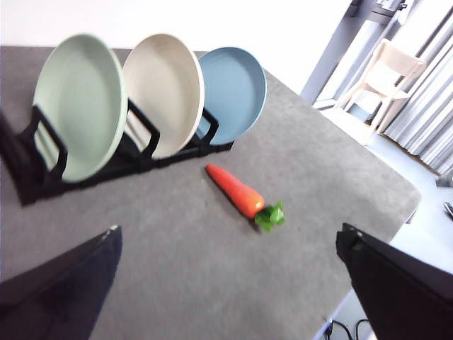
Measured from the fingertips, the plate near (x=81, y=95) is 43.3 cm away.
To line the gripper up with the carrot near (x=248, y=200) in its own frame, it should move 2.8 cm to the right and 17.0 cm down.
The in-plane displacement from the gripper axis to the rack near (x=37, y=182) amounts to 26.1 cm to the left and 9.5 cm down.
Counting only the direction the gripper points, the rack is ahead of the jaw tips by 28.6 cm.
